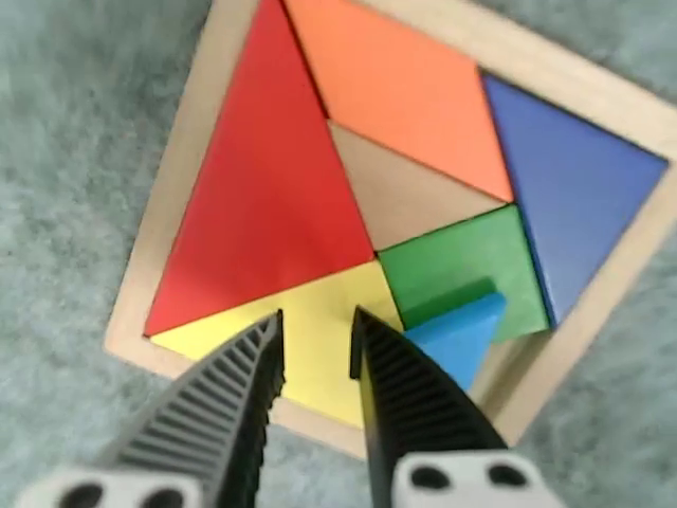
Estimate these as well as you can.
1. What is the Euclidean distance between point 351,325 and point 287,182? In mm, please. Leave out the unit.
42
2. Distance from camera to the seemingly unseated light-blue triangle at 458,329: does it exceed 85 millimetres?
Yes.
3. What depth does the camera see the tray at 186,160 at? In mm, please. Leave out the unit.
113
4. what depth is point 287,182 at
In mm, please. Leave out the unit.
113
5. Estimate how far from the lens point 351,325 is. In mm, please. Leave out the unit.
127
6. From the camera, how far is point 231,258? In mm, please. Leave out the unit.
122
